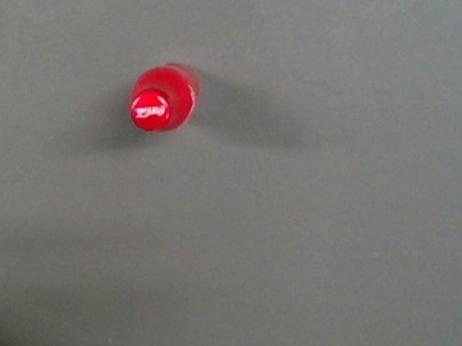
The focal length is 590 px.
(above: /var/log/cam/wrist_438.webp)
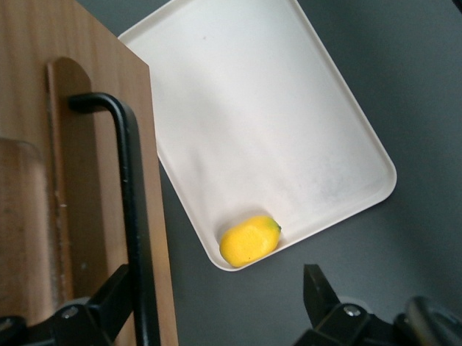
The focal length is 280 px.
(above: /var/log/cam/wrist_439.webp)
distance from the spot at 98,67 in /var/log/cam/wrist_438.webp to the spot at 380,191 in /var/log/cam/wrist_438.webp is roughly 0.31 m
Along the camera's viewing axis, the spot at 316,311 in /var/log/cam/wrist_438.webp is 0.64 m out.
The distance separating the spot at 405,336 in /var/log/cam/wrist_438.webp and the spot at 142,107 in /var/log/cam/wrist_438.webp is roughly 0.42 m.
